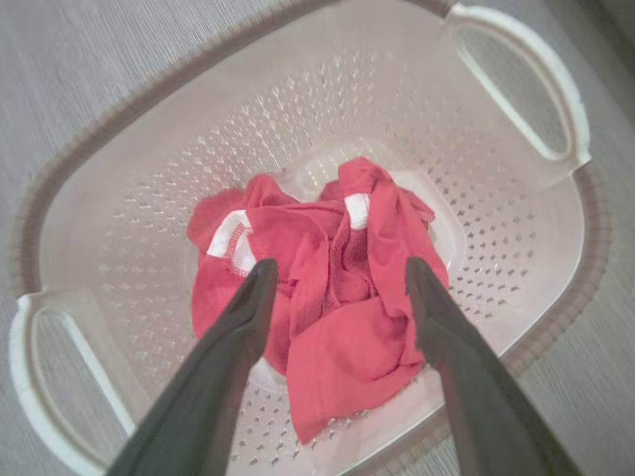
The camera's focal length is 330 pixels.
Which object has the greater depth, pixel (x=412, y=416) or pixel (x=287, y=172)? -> pixel (x=287, y=172)
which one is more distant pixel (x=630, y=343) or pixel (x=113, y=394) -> pixel (x=630, y=343)
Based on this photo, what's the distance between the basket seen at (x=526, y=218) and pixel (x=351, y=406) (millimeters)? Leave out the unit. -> 168
